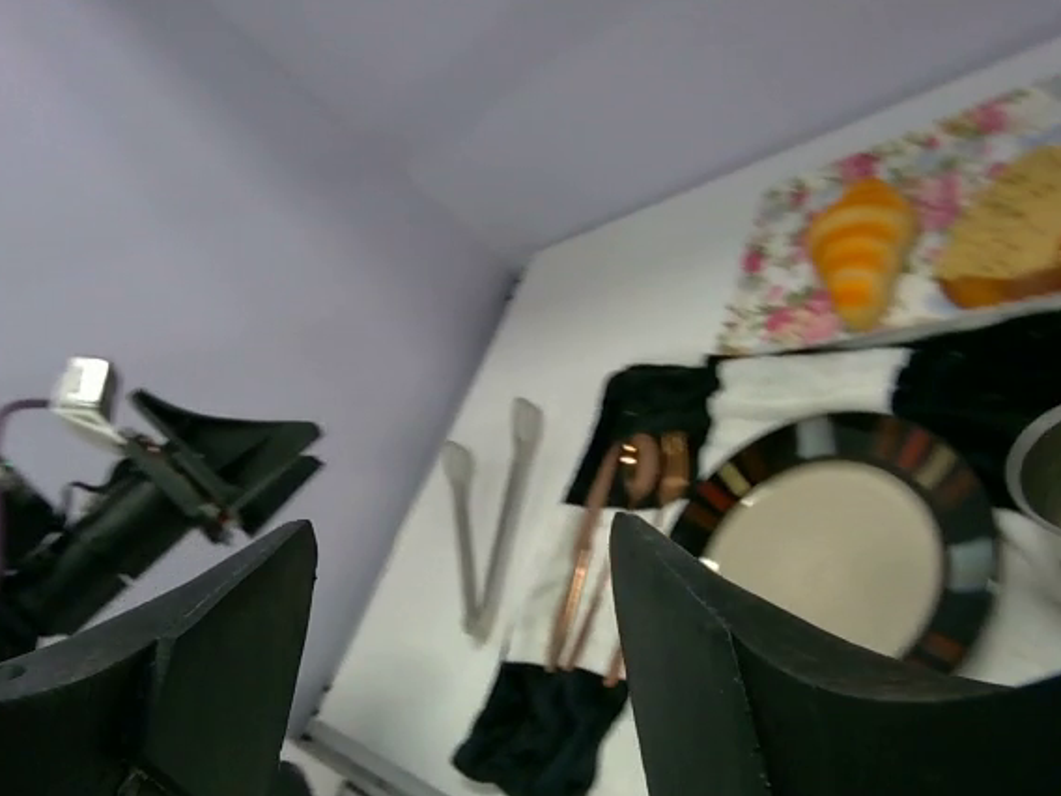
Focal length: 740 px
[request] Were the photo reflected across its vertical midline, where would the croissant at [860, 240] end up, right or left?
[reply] left
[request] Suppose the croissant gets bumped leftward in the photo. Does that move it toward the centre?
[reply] yes
